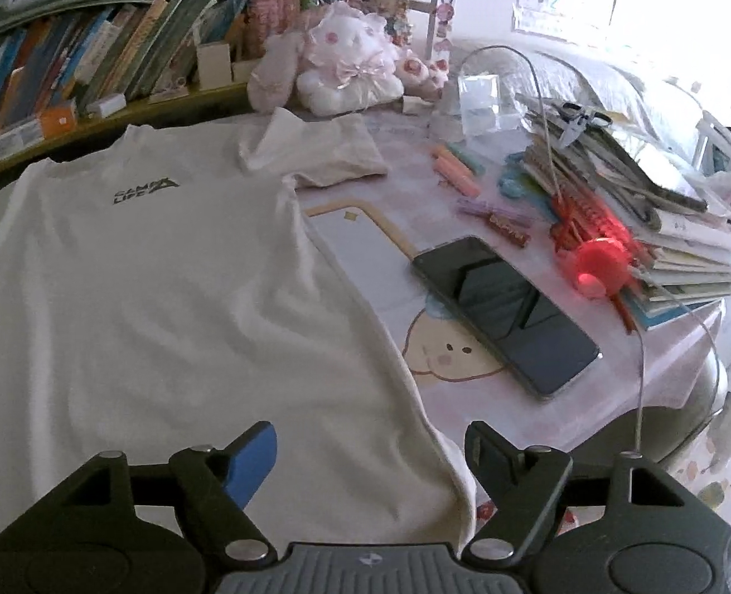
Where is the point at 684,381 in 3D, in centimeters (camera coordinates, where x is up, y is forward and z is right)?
(-8.7, 35.9, 35.9)

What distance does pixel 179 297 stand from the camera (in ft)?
0.952

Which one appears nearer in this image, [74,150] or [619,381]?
[619,381]

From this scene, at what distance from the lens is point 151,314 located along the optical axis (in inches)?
10.91

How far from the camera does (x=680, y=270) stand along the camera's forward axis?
1.002 ft

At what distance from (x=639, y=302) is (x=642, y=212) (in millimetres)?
82

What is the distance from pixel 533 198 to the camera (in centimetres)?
42.5

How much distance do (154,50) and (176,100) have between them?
0.343ft

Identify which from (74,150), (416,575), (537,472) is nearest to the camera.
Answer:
(416,575)

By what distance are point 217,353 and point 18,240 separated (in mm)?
314

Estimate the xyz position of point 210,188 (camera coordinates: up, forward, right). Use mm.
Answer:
(114, 401, -159)

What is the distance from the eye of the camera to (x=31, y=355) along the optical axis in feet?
0.788

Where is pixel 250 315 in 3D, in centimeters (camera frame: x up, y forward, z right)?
(-1.2, 28.2, -8.0)

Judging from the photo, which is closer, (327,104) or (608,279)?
(608,279)

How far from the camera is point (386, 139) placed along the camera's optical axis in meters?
0.508

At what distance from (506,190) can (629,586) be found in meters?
0.431

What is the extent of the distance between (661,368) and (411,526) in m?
0.252

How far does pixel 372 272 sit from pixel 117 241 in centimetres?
23.8

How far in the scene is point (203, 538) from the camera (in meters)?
0.058

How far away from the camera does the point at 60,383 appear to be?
0.747 feet

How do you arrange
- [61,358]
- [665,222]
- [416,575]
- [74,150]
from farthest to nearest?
[74,150] → [665,222] → [61,358] → [416,575]

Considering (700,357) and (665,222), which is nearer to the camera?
(665,222)

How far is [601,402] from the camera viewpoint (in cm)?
24.9
